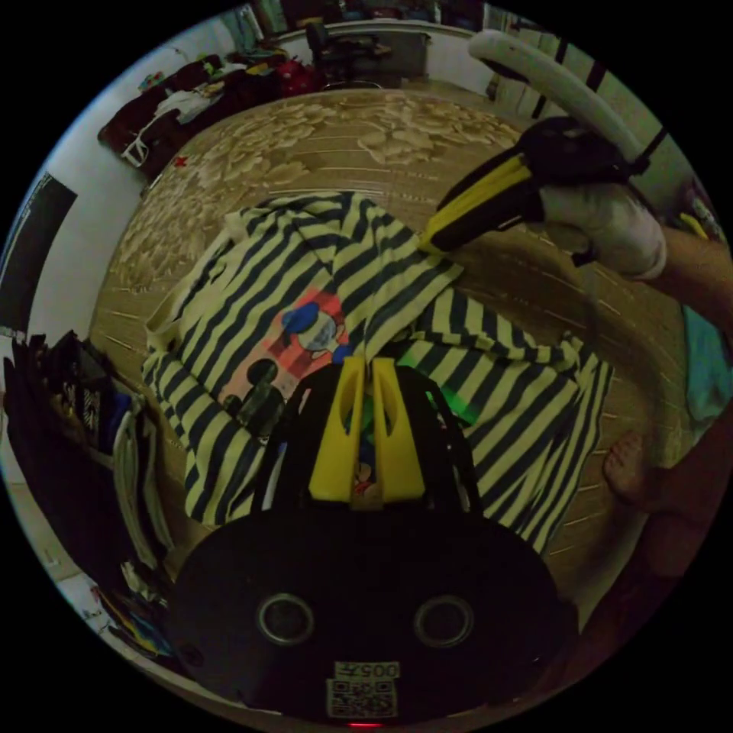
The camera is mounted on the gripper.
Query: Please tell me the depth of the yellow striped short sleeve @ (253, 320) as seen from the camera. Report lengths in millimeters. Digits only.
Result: 254
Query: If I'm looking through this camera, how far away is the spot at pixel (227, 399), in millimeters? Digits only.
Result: 243
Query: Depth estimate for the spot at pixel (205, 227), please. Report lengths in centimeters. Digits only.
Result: 28.5
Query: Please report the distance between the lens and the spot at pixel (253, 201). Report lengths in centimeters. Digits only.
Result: 27.4
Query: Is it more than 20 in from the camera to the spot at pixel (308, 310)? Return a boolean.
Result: false
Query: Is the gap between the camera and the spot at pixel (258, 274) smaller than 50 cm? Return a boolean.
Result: true
